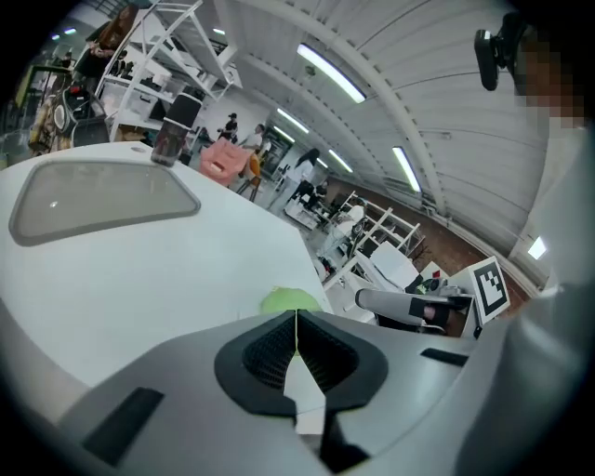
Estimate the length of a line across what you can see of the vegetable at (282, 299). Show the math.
Actual size ≈ 7.4 cm
Opposite edges: (262, 300), (314, 298)
Size in pixels = √((314 − 262)² + (300 − 298)²) = 52 px
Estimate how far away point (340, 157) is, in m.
4.380
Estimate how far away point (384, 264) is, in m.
1.142
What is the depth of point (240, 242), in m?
0.307
